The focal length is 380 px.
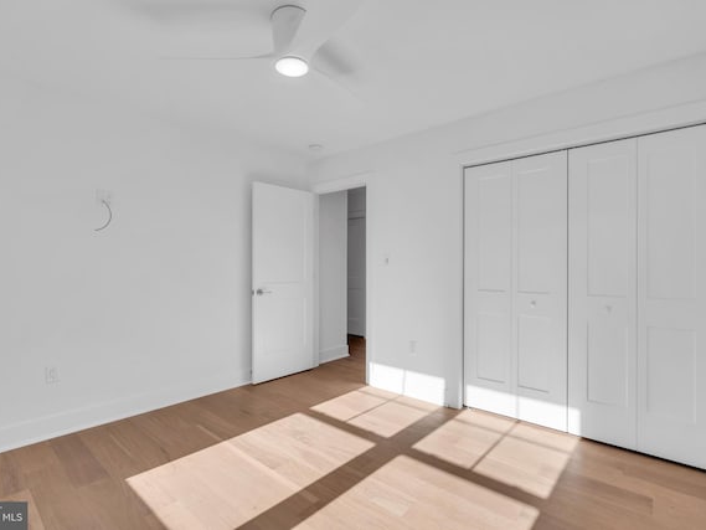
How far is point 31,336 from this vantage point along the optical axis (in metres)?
2.61

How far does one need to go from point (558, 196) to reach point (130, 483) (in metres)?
3.46

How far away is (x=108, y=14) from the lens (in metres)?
1.92

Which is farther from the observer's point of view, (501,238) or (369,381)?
(369,381)

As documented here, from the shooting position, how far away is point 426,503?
203 centimetres

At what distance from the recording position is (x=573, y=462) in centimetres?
249

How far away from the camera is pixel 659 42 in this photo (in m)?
2.27

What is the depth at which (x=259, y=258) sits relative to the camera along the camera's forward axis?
3987 mm

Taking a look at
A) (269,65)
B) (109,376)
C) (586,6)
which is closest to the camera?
(586,6)

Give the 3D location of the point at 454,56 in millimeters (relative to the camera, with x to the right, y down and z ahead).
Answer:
(630, -1300, 2380)

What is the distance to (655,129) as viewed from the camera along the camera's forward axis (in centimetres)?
254

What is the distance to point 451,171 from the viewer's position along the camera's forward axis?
346cm

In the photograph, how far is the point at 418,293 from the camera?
3666mm

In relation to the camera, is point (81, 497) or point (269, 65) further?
point (269, 65)

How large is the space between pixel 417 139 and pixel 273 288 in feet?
7.03

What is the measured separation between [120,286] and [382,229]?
246 cm

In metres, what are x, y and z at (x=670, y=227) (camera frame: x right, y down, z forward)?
(2.05, -0.24, 2.52)

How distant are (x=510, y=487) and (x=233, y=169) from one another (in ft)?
11.6

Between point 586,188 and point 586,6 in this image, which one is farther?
point 586,188

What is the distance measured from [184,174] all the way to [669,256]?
3837mm

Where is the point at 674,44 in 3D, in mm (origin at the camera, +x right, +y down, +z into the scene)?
(1881, -1297, 2290)

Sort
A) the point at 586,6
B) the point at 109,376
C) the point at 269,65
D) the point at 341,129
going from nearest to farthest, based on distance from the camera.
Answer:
the point at 586,6
the point at 269,65
the point at 109,376
the point at 341,129

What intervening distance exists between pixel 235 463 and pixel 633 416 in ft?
8.75
